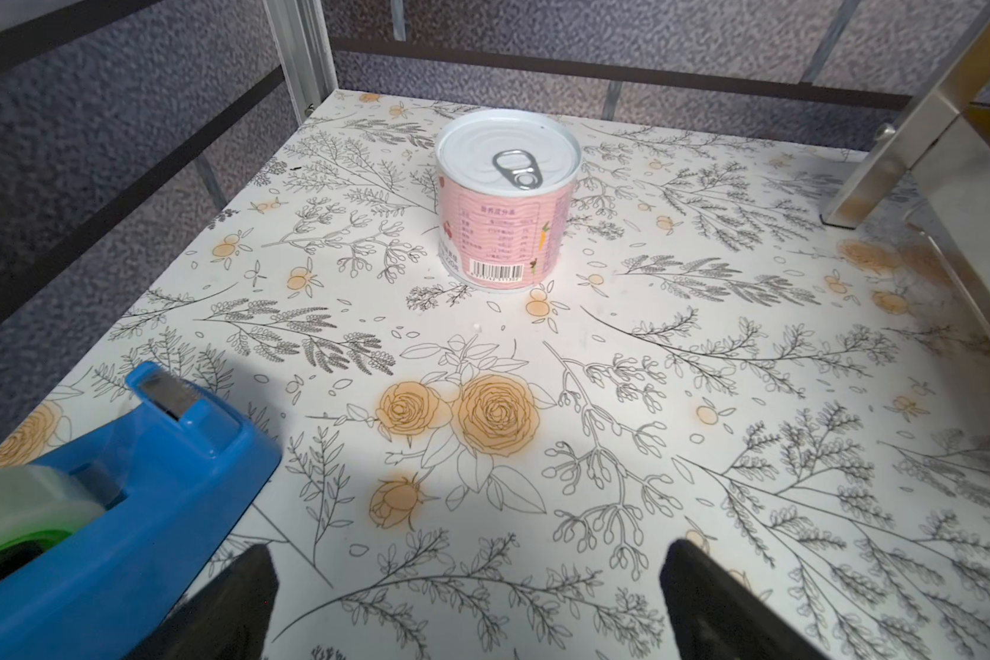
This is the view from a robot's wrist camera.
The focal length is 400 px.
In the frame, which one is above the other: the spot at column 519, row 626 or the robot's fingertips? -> the robot's fingertips
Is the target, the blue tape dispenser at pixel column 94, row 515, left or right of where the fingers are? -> left
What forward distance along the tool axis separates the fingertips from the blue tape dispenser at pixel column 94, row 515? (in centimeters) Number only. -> 2.2
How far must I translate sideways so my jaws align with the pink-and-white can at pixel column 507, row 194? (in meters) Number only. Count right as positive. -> +0.019
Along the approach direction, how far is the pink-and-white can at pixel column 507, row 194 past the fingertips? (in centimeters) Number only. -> 12.5
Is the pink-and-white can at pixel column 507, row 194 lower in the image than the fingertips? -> no
